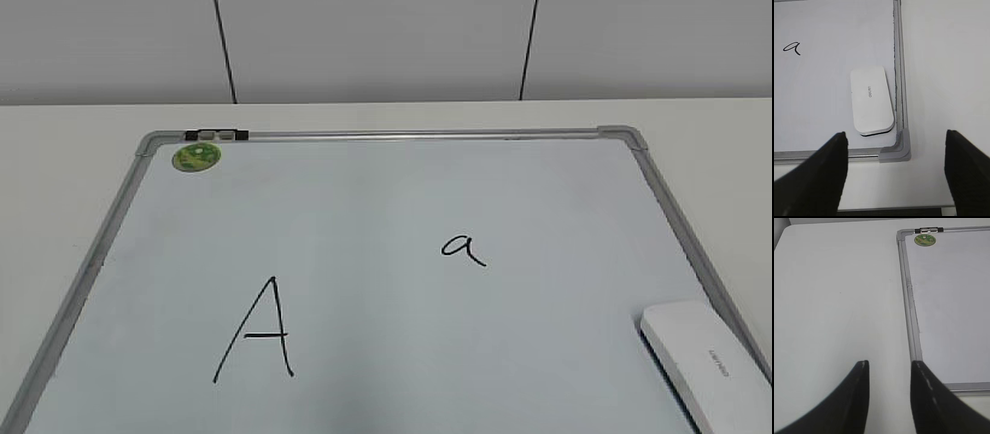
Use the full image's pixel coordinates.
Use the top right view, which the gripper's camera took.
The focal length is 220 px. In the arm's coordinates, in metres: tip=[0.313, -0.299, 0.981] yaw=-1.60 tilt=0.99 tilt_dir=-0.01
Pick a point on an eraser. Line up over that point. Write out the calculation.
Eraser: pixel (871, 99)
Going straight down, the gripper lands at: (896, 201)
Gap right in the image ≈ -0.040 m
Gap up in the image ≈ 0.155 m
Image right, in the arm's axes = (cos(yaw), sin(yaw)) = (cos(-1.60), sin(-1.60)) = (-0.029, -1.000)
Image up, in the arm's axes = (-sin(yaw), cos(yaw)) = (1.000, -0.029)
Move = gap right · image right + gap up · image up = -0.040 · (-0.029, -1.000) + 0.155 · (1.000, -0.029) = (0.156, 0.036) m
New position = tip + move = (0.313, -0.299) + (0.156, 0.036) = (0.469, -0.263) m
Length of the move = √(0.156² + 0.036²) = 0.160 m
Lined up to begin with (within 0.02 m)? 0.160 ≥ 0.02, so no
